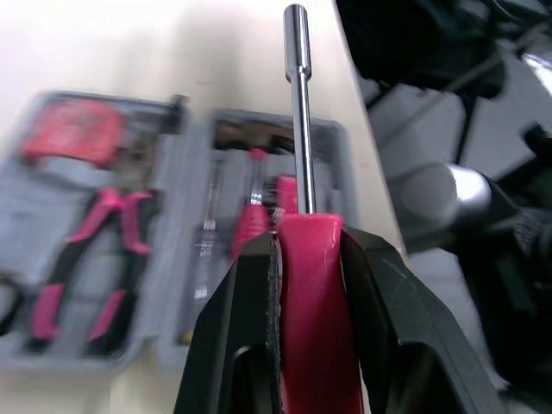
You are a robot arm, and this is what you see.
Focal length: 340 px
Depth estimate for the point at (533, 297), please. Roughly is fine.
Relative to the camera, the point at (533, 297) sits at a depth of 27 centimetres.

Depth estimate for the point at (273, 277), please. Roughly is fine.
Relative to the camera, the point at (273, 277) sits at a depth of 8 centimetres.

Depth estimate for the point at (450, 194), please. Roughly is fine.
Relative to the camera, the point at (450, 194) sits at a depth of 34 centimetres.

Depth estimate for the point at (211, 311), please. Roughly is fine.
Relative to the camera, the point at (211, 311) sits at a depth of 7 centimetres.

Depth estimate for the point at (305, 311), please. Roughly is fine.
Relative to the camera, the point at (305, 311) sits at a depth of 8 centimetres.

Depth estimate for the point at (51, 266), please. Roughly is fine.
Relative to the camera, the point at (51, 266) sits at a depth of 19 centimetres.

